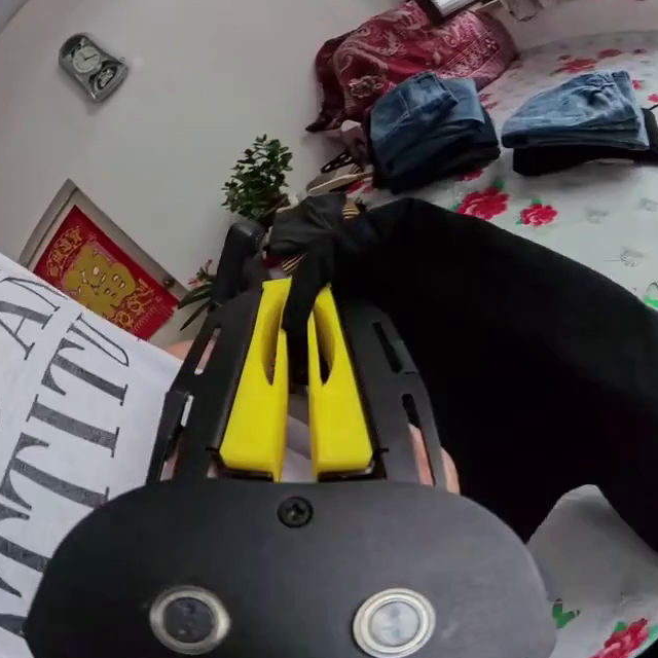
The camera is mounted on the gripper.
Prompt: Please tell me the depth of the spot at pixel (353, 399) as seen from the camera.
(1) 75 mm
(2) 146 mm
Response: 1

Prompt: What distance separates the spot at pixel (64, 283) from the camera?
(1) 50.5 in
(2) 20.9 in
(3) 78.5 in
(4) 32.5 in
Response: 1

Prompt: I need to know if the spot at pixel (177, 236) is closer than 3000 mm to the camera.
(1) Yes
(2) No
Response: 1

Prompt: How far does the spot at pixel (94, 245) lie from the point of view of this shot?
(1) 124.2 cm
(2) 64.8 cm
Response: 1

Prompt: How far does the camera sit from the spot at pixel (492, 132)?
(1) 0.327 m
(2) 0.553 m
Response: 2

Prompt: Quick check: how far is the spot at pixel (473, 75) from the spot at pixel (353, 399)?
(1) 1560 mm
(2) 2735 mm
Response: 1

